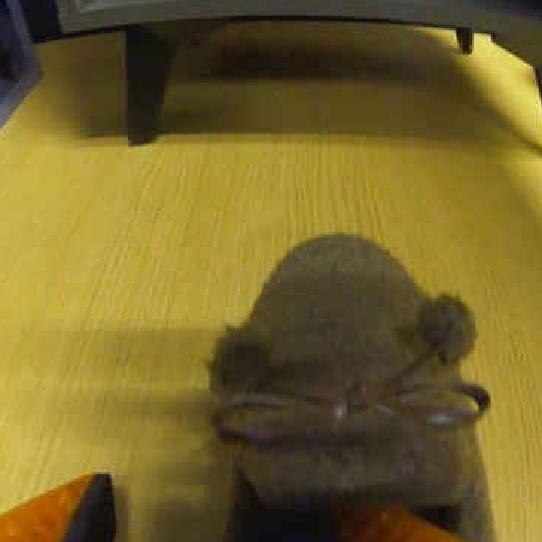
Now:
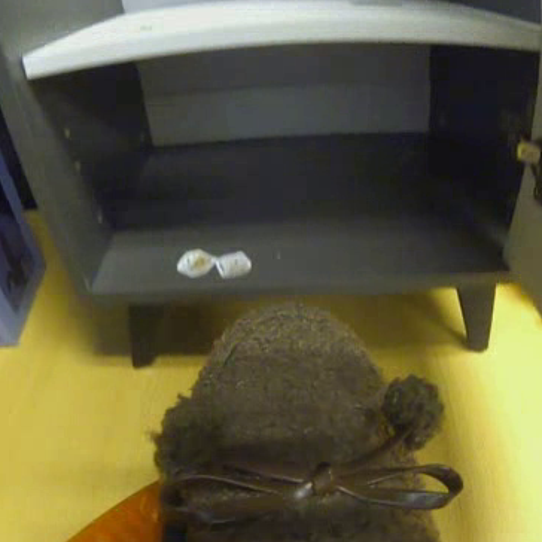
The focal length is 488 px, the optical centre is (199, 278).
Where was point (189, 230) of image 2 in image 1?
out of view
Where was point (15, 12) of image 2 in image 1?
out of view
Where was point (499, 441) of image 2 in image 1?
out of view
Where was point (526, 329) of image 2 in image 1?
out of view
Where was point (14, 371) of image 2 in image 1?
out of view
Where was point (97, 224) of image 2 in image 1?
out of view
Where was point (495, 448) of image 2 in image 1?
out of view
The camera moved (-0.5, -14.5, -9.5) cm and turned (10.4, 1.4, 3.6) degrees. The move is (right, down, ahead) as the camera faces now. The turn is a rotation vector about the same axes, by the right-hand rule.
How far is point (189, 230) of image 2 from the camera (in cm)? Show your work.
Same point in image 1: out of view, so can't triangulate
Depth by eye ~ 42.6 cm
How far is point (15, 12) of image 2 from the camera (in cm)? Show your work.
Same point in image 1: out of view, so can't triangulate
Depth by eye ~ 25.6 cm
